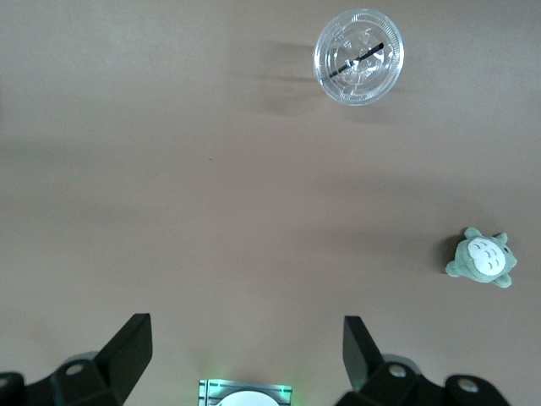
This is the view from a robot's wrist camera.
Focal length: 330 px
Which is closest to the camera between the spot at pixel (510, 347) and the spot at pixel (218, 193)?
spot at pixel (218, 193)
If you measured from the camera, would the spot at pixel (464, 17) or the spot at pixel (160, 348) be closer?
spot at pixel (464, 17)
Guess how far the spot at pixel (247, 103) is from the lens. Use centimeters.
51.0
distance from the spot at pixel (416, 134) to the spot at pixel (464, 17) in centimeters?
17.6
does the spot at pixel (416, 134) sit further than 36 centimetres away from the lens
yes
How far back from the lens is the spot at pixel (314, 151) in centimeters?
53.4
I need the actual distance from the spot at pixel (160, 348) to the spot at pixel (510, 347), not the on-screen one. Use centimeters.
71.3
